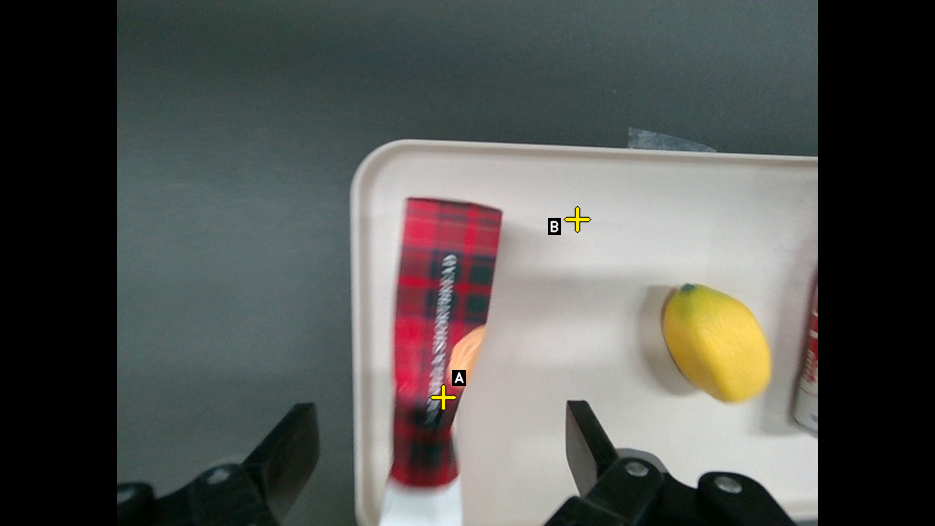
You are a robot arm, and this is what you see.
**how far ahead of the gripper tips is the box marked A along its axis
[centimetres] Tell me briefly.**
Around 0.9 cm forward.

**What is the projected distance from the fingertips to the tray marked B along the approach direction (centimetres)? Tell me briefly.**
About 13.4 cm, forward only.

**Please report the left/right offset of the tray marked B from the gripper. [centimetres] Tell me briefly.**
8.5 cm to the right, roughly.

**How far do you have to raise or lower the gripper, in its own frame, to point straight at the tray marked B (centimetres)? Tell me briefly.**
Estimate: 6.4 cm up.

